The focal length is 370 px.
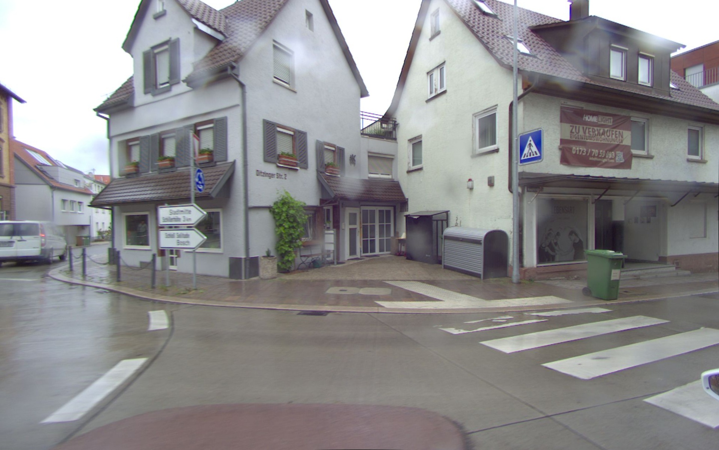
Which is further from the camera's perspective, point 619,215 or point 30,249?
point 30,249

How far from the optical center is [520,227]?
34.5ft

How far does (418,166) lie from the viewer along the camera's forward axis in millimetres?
15442

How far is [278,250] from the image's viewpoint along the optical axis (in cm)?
1128

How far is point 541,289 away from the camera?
925 centimetres

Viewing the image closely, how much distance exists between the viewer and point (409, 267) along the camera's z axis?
12277 millimetres

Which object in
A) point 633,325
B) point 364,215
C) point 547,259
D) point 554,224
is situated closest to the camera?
point 547,259

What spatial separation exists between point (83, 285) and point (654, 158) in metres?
18.5

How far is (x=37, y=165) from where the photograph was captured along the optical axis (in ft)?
128

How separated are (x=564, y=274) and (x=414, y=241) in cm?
517

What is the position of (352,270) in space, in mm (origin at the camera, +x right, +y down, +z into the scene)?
(-303, 1327, 11973)

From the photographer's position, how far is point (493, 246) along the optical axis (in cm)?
1075

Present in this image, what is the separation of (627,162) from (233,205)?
42.0 ft

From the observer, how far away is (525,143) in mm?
9605

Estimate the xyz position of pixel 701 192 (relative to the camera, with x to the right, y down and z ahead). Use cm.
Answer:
(1312, -129, 1427)

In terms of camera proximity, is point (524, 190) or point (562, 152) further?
point (562, 152)

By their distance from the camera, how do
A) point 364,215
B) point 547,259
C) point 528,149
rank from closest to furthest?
point 528,149 → point 547,259 → point 364,215

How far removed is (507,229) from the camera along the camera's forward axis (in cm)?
1094

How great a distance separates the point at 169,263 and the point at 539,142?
39.3 feet

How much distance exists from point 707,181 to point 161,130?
59.1 feet

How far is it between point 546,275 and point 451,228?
3.10m

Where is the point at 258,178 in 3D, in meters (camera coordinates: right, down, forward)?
(-3.06, -1.40, 10.84)
